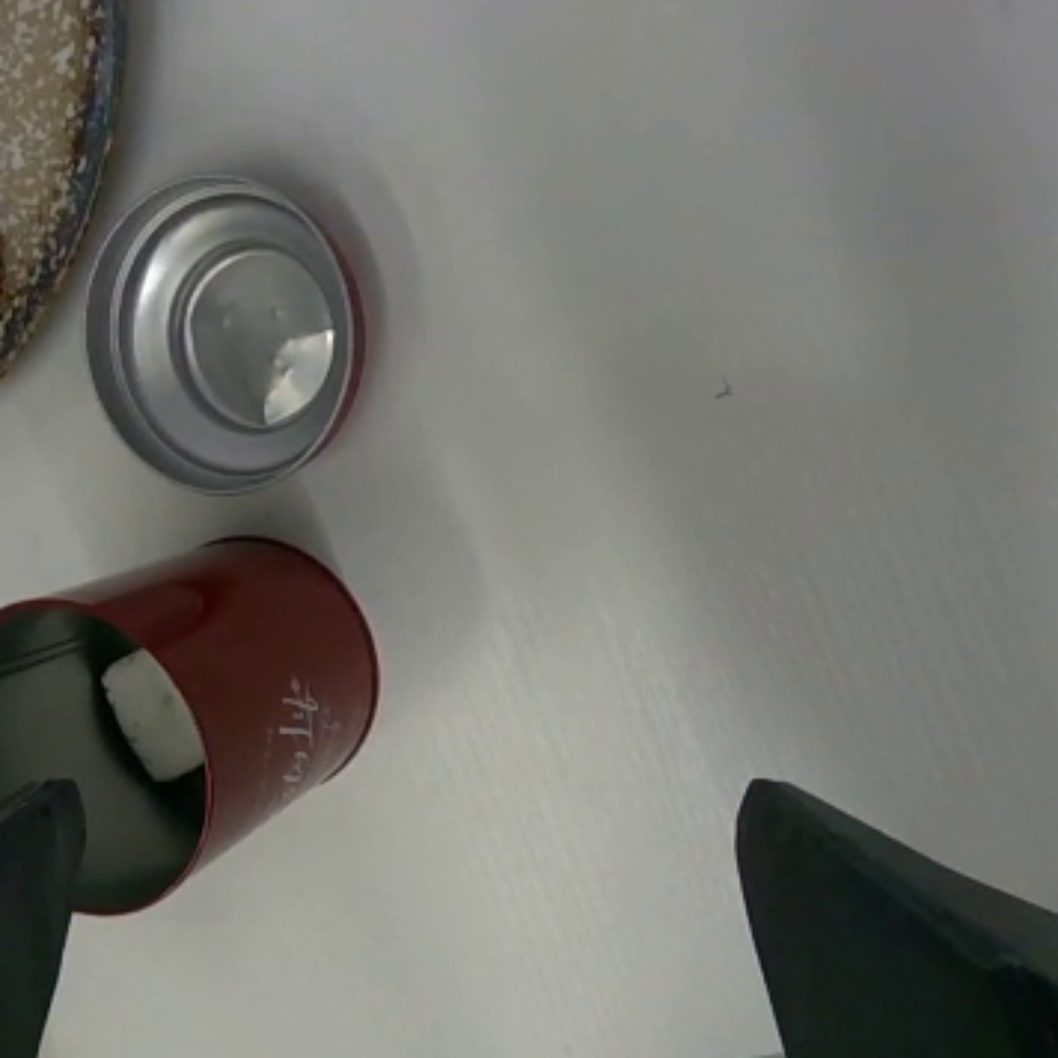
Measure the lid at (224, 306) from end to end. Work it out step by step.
Actual span ≈ 8.8 cm
Edges: (224, 179), (224, 491)
Span in the image = 491 − 179 = 312 px
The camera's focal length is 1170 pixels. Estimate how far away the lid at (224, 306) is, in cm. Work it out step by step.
Depth = focal length × actual span / span in the image = 1170 × 8.8 / 312 = 33.0 cm
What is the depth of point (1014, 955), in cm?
8.7
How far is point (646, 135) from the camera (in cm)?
29.9
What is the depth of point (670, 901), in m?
0.35
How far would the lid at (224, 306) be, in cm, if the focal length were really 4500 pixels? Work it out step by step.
Depth = focal length × actual span / span in the image = 4500 × 8.8 / 312 = 126.9 cm
